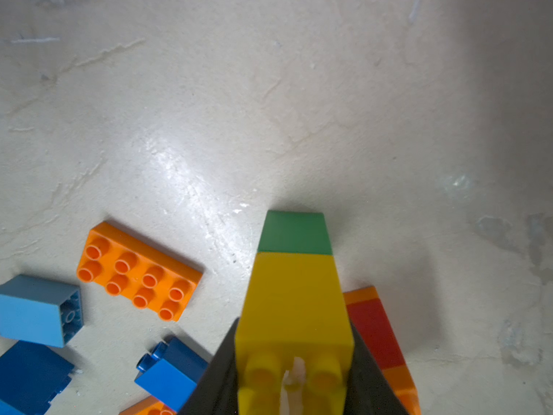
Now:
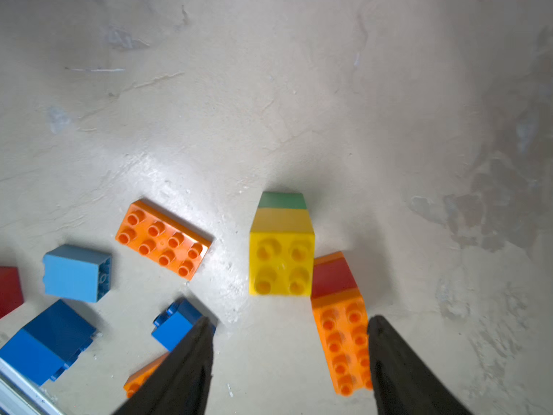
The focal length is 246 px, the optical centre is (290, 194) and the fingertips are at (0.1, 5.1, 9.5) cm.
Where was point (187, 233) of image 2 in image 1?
[167, 267]
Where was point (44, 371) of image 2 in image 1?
out of view
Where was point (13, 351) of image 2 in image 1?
out of view
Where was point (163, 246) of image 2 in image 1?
[137, 283]
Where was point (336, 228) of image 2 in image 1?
[369, 257]
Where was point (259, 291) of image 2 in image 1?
out of view
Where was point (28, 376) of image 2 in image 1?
out of view
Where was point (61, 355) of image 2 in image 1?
[26, 411]
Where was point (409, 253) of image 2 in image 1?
[468, 290]
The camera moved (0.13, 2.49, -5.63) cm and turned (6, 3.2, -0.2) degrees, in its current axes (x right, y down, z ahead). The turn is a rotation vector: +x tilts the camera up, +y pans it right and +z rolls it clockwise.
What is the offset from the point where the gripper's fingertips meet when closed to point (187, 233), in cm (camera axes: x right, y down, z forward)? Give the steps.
In image 1: (167, 267)
Lens distortion: small
With the camera's turn undone = (167, 267) rotated by (-6, -3.2, 0.2) degrees = (144, 298)
Disparity in y = 298 - 233 = 65 px
Pixels from centre = 298 - 194 = 104 px
Depth = (focal length * move down - pixels from centre * move ahead) / disparity = (246 * 2.49 - 104 * (-5.63)) / 65 = (612.54 - (-585.52)) / 65 = 1198.06 / 65 = 18.4 cm
Right of the camera ~ -7.8 cm
Down from the camera ~ 2.7 cm
Offset = (right, down, depth) - fingertips = (-7.8, 2.7, 18.4) - (0.1, 5.1, 9.5) = (-7.9, -2.4, 8.9) cm
Between the fingers? no
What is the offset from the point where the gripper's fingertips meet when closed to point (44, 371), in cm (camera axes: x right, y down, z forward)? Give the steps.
In image 1: out of view, so can't triangulate
Estimated depth ~ 18.5 cm
Right of the camera ~ -18.6 cm
Down from the camera ~ 12.4 cm
Offset = (right, down, depth) - fingertips = (-18.6, 12.4, 18.5) - (0.1, 5.1, 9.5) = (-18.7, 7.3, 9.0) cm
Between the fingers? no
